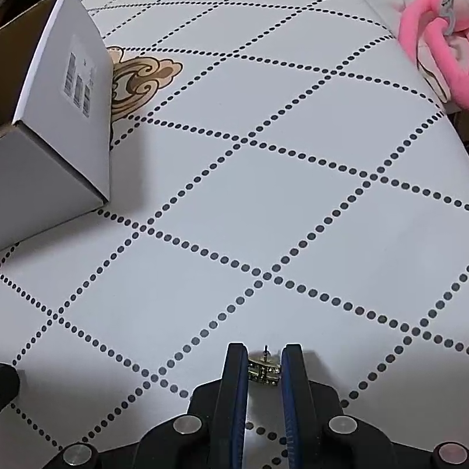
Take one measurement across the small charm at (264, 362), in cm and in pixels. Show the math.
True size ≈ 1.4 cm
Edges: (264, 348), (264, 384)
Size in the image = 384 − 348 = 36 px
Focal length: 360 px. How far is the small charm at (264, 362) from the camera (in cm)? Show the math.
Depth = focal length × true size ÷ size in the image = 360 × 1.4 ÷ 36 = 14.0 cm
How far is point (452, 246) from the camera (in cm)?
13.4
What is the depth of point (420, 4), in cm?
47.4
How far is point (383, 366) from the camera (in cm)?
12.6
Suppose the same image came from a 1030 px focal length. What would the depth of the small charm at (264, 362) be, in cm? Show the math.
Depth = focal length × true size ÷ size in the image = 1030 × 1.4 ÷ 36 = 40.1 cm
